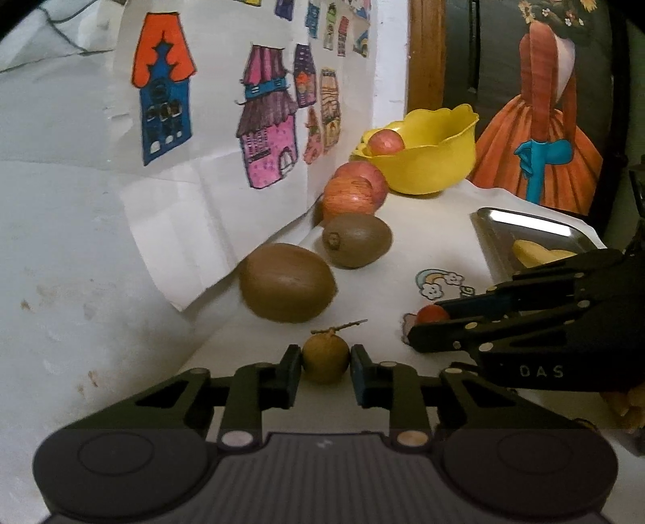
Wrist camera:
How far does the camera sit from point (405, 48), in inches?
18.4 in
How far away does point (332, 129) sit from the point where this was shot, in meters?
0.320 m
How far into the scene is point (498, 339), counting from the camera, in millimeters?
113 mm
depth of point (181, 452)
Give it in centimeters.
5.0 cm
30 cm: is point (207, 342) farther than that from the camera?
No
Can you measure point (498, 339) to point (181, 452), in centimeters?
12.4 cm
